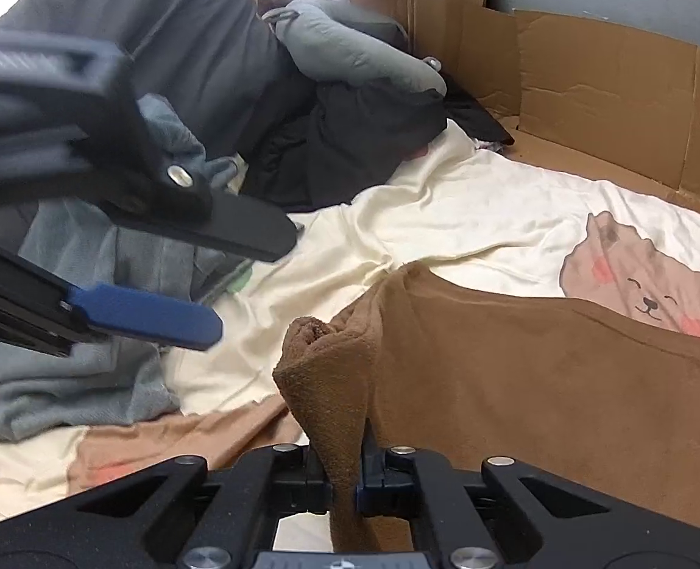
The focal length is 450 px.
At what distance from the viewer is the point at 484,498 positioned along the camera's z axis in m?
0.079

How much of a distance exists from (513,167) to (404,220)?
0.600 ft

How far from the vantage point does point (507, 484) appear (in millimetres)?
75

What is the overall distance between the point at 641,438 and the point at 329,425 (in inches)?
10.33

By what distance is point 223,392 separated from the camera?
0.357m

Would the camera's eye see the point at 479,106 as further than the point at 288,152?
Yes

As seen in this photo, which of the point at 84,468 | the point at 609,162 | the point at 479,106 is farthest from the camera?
the point at 479,106

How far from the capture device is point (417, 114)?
0.520 metres

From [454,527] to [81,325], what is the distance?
131 millimetres

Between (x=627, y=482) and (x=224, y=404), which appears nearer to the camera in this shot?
(x=627, y=482)

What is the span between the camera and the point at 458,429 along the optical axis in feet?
0.941

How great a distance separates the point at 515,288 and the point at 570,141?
388 millimetres

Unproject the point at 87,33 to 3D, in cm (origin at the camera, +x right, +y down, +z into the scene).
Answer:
(-33.9, -33.8, 45.0)

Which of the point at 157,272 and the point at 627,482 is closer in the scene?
the point at 627,482

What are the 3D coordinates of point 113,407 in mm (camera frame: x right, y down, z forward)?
(-206, 103, 343)

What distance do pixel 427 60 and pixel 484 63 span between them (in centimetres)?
9.6

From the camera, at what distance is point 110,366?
0.333 metres

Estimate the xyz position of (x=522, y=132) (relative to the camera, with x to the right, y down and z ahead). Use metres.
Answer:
(0.284, -0.257, 0.683)

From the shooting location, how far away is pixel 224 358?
1.210ft

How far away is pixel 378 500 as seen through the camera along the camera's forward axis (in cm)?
8.9

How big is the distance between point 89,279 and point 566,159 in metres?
0.634

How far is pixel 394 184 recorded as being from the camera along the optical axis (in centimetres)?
52.1

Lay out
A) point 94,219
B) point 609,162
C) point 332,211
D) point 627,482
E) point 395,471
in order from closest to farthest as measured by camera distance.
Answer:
point 395,471 < point 627,482 < point 94,219 < point 332,211 < point 609,162
